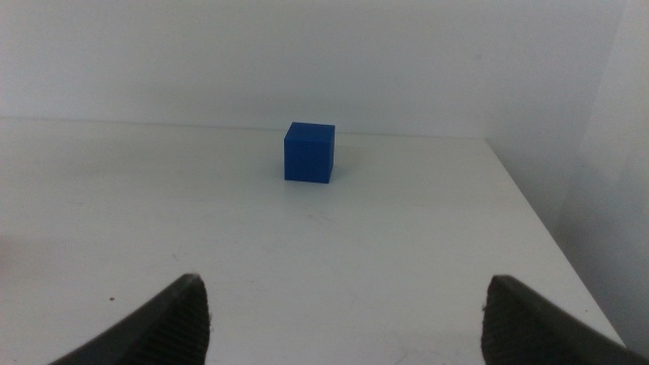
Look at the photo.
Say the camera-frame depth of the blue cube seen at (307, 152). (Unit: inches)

About 19 inches

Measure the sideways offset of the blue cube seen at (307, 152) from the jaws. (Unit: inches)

1 inch to the left

